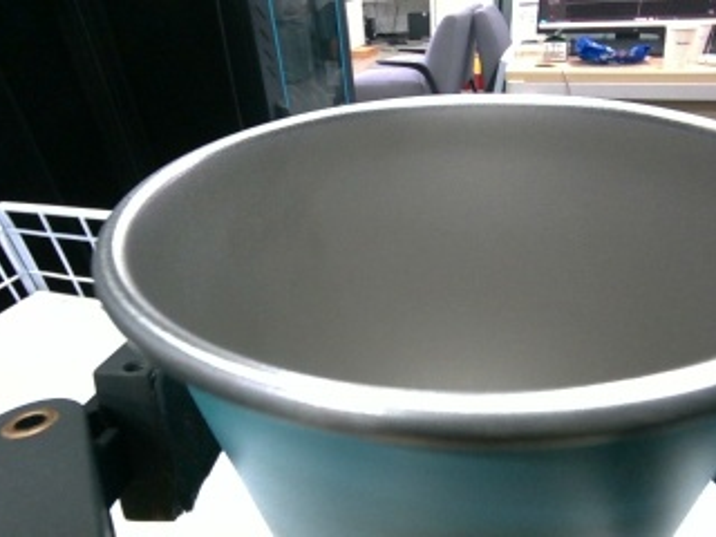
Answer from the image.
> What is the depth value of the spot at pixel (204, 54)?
119.4 cm.
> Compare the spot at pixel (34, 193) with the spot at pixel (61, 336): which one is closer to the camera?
The spot at pixel (61, 336).
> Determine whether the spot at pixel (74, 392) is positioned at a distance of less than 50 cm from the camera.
Yes.
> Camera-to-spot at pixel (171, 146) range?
135.8 cm.
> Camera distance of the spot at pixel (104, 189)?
135.8 cm.
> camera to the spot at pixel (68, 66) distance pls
123.4 cm.
